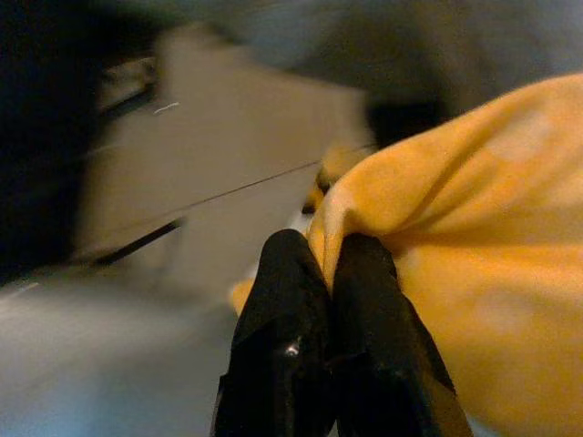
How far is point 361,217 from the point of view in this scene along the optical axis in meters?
0.078

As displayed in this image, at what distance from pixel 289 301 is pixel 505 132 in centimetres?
5.9

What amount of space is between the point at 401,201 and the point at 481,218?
0.81 inches

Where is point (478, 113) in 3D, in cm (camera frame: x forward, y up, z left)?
(8.3, 2.3, -4.2)

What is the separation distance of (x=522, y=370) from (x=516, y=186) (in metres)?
0.043

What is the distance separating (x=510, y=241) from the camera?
0.088m

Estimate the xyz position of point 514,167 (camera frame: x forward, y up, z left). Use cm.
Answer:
(8.1, 1.1, -4.9)

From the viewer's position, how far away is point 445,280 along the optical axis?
9.1 cm

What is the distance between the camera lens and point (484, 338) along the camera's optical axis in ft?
0.284

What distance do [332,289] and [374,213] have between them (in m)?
0.018

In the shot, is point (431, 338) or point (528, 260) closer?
point (431, 338)

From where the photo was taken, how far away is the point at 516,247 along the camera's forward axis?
8.8 cm

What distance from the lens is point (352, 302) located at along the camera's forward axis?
68mm

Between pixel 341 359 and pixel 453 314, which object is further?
pixel 453 314

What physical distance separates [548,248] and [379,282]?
0.159 feet

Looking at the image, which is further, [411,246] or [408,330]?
[411,246]

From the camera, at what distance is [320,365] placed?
6.1 cm

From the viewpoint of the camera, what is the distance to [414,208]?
0.264 ft

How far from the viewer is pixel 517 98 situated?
81mm

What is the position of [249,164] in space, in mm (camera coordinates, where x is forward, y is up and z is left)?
(818, 115, 91)

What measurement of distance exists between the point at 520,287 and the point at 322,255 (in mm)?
47
